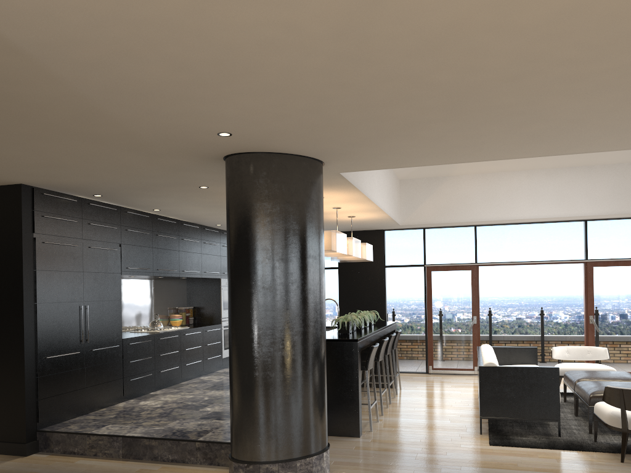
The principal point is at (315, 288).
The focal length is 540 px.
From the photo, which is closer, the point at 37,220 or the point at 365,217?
the point at 37,220

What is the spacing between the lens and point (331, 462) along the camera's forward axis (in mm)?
5070

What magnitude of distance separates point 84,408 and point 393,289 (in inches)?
237

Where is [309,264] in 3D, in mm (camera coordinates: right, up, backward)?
(-55, 203, -4589)

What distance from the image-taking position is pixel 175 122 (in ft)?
11.8

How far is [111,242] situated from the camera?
22.2 feet

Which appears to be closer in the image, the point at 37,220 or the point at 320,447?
the point at 320,447

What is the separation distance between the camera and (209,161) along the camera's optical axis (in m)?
4.70

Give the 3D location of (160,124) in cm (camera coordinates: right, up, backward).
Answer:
(-104, 110, -364)

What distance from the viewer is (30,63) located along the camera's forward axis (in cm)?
264

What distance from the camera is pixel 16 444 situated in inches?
215

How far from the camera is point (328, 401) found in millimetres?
5976

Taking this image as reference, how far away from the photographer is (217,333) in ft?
31.3

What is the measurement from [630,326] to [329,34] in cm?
877

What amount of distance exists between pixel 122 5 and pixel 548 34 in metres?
1.82

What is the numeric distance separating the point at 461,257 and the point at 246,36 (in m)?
8.23

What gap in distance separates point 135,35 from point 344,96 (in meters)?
1.24

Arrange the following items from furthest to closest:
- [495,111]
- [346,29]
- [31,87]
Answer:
1. [495,111]
2. [31,87]
3. [346,29]

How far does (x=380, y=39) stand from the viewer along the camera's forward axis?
2.46m

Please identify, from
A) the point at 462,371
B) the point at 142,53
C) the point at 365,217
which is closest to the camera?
the point at 142,53

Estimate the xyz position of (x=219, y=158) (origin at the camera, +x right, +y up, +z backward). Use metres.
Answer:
(-0.81, 1.10, -4.60)

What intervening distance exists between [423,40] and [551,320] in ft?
32.9
